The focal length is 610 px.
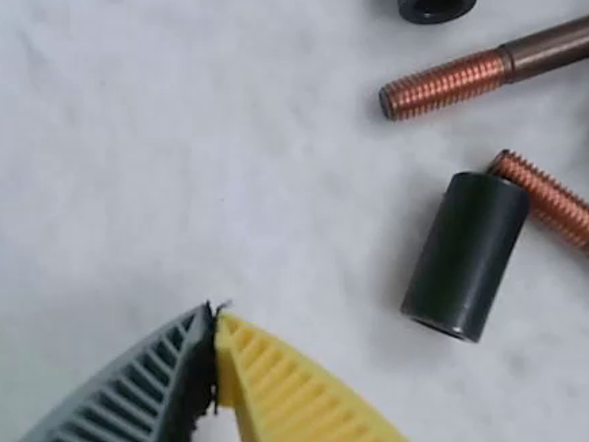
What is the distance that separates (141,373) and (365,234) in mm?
70

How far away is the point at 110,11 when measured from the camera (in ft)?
0.546

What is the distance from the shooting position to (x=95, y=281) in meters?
0.153

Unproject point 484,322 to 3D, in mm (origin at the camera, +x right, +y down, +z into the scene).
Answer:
(43, 23, 140)

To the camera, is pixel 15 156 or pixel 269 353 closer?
pixel 269 353

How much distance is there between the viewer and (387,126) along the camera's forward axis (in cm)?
16.1

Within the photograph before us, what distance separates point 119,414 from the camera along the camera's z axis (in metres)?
0.100

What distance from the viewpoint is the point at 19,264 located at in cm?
15.4

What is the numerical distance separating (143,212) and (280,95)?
0.157ft

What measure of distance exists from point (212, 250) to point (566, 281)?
0.087 m

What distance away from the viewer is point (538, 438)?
0.477 ft

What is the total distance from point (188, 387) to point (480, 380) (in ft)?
0.244

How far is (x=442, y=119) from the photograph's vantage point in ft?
0.528

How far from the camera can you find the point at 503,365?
5.84 inches

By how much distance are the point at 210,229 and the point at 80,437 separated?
0.230 ft

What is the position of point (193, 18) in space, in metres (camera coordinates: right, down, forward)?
(-0.028, -0.055, 0.166)

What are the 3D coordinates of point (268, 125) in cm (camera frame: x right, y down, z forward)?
(-0.7, -2.5, 16.1)

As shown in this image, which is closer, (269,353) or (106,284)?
(269,353)

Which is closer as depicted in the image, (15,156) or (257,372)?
(257,372)

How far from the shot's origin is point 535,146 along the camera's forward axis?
16.0cm

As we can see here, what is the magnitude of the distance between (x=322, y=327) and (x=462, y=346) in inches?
1.36
